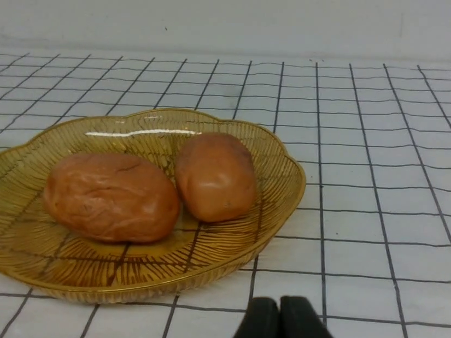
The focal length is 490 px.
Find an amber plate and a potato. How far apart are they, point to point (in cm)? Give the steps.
Amber plate: pixel (83, 271), depth ≈ 34.6 cm
Potato: pixel (110, 193), depth ≈ 33.0 cm
Offset across the image ≈ 5.9 cm
Depth offset = 34.6 − 33.0 = 1.6 cm
Straight-line distance = √(offset across the image² + depth offset²) = √(5.9² + 1.6²) = 6.1 cm
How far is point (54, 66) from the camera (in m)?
0.687
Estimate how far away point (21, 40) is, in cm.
75.7
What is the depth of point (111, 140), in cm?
45.7
